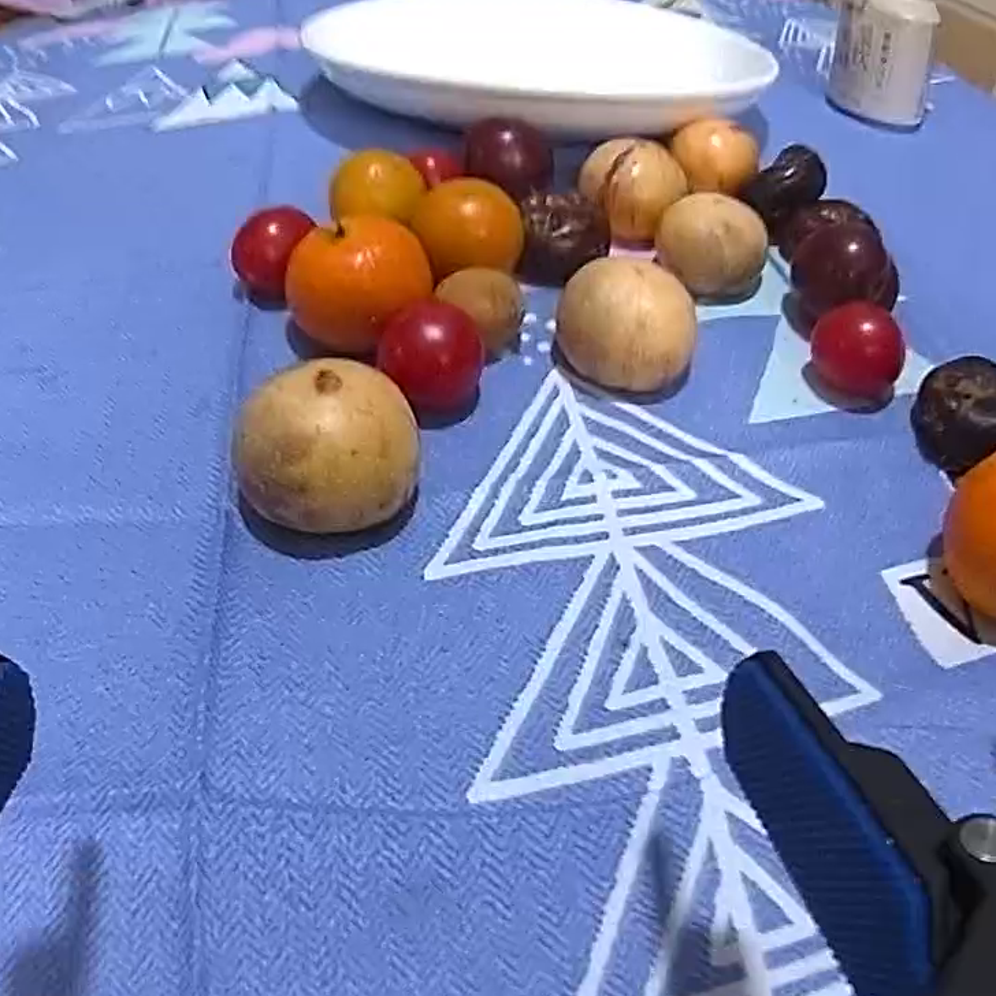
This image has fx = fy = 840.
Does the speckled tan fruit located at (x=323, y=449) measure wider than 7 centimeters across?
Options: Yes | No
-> No
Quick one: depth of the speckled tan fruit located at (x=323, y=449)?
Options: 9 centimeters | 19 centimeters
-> 19 centimeters
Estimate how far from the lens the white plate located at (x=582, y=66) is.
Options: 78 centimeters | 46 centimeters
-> 46 centimeters
